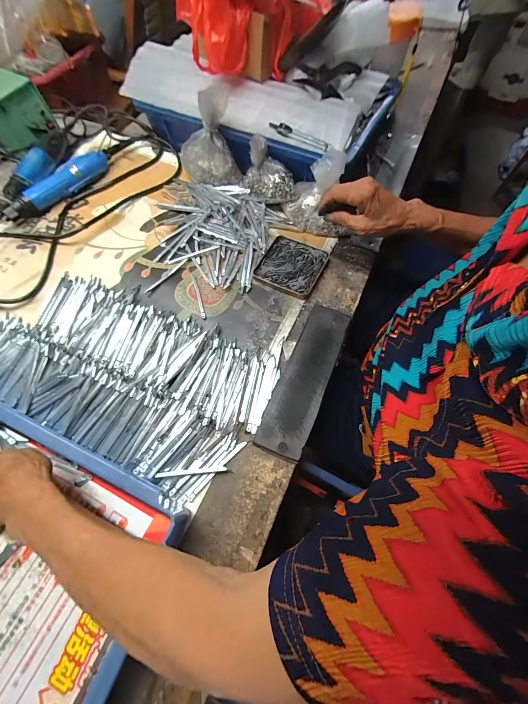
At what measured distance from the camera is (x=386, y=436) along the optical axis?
200 millimetres

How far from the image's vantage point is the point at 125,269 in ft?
1.47

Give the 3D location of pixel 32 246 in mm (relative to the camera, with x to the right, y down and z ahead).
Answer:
(-403, -182, 484)

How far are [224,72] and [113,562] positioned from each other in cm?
65.7

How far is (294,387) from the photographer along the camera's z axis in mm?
344

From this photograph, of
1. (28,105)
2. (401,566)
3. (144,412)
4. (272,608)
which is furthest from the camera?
(28,105)

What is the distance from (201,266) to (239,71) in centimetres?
32.8

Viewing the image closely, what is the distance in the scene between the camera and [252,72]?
0.47 m

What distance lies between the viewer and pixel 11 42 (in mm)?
732

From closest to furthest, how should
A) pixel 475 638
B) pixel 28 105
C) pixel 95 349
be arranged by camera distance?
pixel 475 638
pixel 95 349
pixel 28 105

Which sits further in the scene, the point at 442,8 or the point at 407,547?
the point at 442,8

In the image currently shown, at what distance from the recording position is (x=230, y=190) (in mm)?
496

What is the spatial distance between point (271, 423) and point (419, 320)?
213 mm

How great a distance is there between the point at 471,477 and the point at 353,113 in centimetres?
54.4

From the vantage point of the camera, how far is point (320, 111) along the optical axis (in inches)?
17.76

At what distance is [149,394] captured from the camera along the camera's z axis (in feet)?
1.04

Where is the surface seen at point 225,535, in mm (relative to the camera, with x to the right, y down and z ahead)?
(-42, 203, 288)

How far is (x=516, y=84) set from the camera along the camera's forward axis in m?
1.71

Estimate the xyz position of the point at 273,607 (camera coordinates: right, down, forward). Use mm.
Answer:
(5, 129, 130)

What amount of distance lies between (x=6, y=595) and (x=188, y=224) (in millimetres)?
536

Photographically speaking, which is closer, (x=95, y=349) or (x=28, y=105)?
(x=95, y=349)

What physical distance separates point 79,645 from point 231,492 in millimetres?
194

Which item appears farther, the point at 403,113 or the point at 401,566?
the point at 403,113
